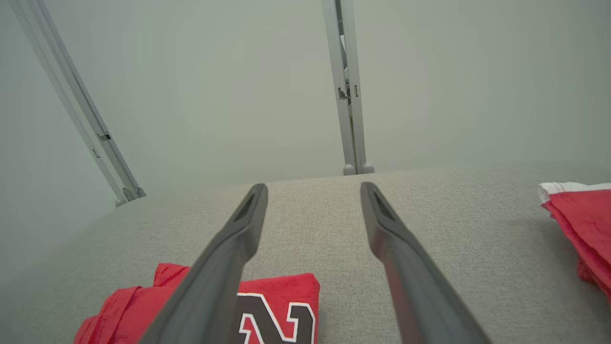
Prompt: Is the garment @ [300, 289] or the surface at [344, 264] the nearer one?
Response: The garment @ [300, 289].

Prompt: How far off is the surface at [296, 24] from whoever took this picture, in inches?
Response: About 27.1 in.

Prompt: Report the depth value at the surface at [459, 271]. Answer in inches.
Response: About 9.3 in.

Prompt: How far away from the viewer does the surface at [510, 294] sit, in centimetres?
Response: About 20.6 cm.

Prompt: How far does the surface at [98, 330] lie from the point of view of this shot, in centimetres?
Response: About 20.0 cm.

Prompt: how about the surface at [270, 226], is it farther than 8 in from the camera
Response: Yes.

